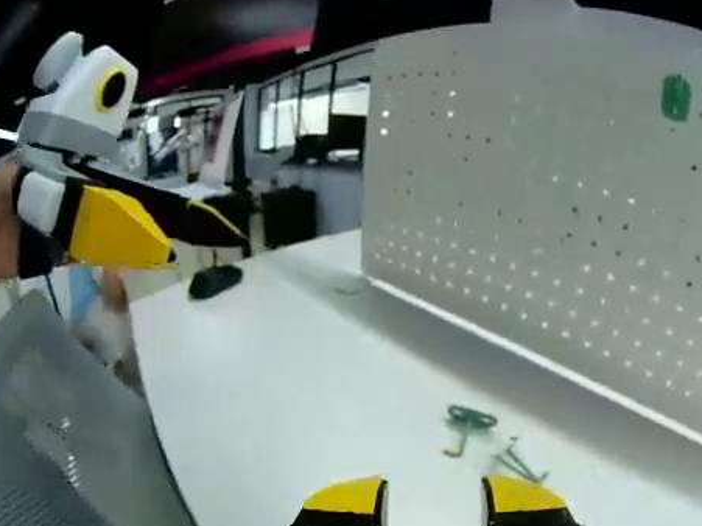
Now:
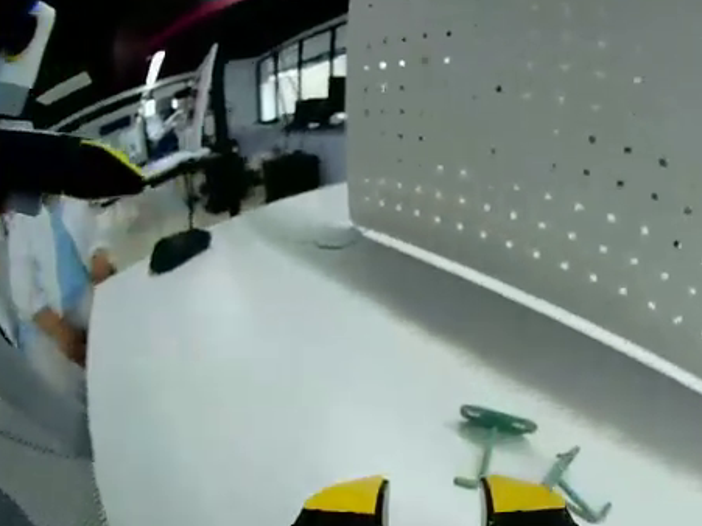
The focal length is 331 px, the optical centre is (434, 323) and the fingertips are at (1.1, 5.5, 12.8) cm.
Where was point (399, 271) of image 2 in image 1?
[400, 314]
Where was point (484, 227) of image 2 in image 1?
[469, 286]
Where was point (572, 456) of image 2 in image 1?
[519, 437]
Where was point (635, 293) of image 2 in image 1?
[592, 344]
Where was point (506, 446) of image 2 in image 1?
[477, 435]
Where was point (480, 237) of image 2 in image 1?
[465, 293]
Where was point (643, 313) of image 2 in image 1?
[599, 358]
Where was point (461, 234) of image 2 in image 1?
[450, 290]
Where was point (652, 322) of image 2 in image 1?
[607, 365]
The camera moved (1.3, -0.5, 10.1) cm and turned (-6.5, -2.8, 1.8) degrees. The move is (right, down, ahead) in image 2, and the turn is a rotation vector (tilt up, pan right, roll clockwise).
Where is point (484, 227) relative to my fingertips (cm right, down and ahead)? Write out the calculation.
Match in image 1: (469, 286)
Lens distortion: too large to triangulate
Depth by eye ≈ 27.9 cm
Right of the camera ≈ 4.5 cm
Down from the camera ≈ -8.4 cm
From the fingertips = (right, down, depth) − fingertips = (4.5, -8.4, 27.9) − (1.1, 5.5, 12.8) = (3.4, -13.9, 15.1) cm
Would the fingertips close on that exact spot? no
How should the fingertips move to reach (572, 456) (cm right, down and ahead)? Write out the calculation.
Match in image 1: (519, 437)
Lens distortion: too large to triangulate
Depth by eye ≈ 15.0 cm
Right of the camera ≈ 7.1 cm
Down from the camera ≈ 6.9 cm
From the fingertips = (right, down, depth) − fingertips = (7.1, 6.9, 15.0) − (1.1, 5.5, 12.8) = (6.0, 1.4, 2.2) cm
Would the fingertips close on that exact spot? no
